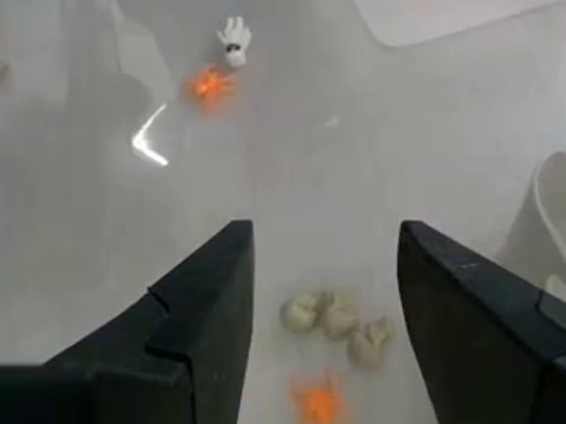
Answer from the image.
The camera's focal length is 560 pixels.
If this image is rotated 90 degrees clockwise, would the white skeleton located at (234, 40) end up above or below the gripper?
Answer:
above
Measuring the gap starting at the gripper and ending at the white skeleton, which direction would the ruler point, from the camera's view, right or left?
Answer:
left
